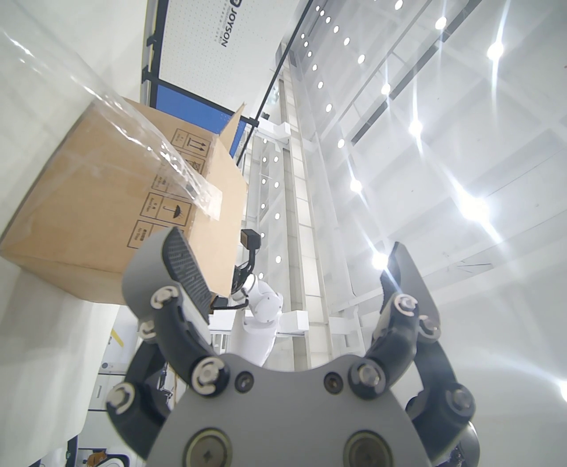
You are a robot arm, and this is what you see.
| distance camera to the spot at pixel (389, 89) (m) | 6.58 |
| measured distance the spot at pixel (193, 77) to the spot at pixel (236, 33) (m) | 0.56 |
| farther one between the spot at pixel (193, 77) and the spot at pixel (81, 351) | spot at pixel (193, 77) |
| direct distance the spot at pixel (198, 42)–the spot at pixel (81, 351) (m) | 2.33 |
